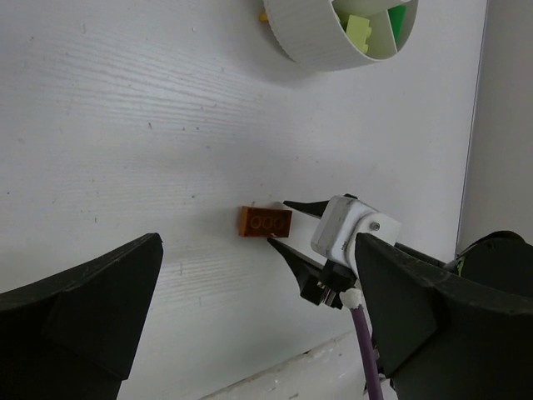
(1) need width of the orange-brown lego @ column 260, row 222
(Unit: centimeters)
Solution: 3.1 centimeters
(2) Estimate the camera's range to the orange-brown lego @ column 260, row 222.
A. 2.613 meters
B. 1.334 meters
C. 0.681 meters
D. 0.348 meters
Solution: D
